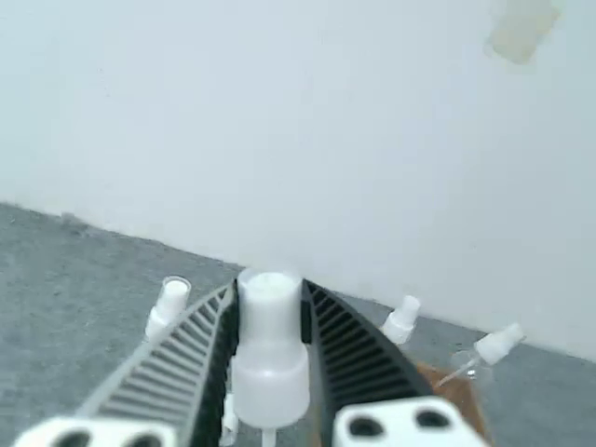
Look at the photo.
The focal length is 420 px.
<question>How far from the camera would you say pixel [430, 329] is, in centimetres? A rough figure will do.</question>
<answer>59</answer>
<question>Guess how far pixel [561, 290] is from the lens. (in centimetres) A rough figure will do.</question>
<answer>57</answer>
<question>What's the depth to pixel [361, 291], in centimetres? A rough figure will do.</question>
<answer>59</answer>
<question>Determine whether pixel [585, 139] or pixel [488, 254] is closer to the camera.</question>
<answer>pixel [585, 139]</answer>
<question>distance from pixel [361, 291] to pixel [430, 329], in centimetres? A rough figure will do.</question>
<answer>11</answer>
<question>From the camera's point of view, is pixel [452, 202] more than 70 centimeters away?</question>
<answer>no</answer>
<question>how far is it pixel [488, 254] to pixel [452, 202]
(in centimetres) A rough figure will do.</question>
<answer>9</answer>
